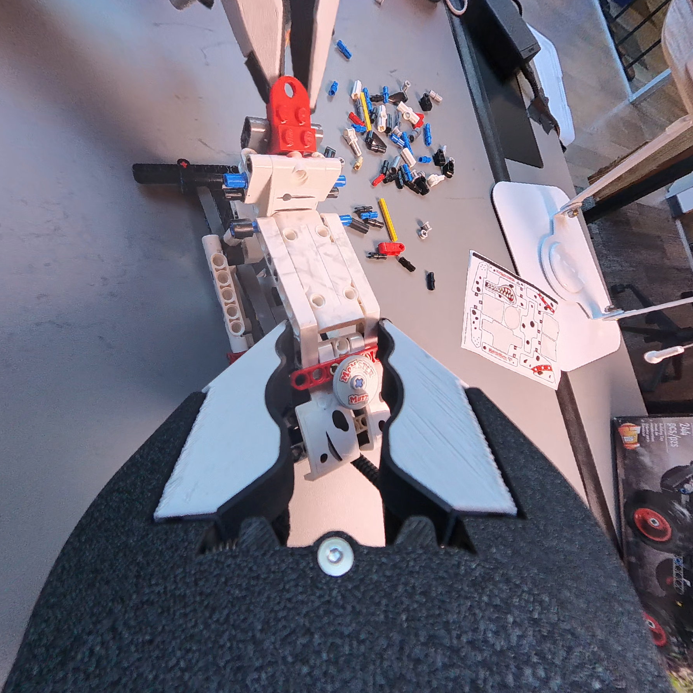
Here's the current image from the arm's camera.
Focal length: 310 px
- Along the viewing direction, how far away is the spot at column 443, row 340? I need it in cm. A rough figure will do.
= 28
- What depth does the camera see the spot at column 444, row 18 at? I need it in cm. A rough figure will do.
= 40
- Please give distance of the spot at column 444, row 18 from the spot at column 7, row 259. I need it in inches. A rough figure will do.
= 21
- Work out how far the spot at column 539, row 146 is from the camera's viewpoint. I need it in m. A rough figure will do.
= 0.44
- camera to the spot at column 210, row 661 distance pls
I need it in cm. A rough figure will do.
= 4
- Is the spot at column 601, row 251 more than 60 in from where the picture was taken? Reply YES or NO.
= YES
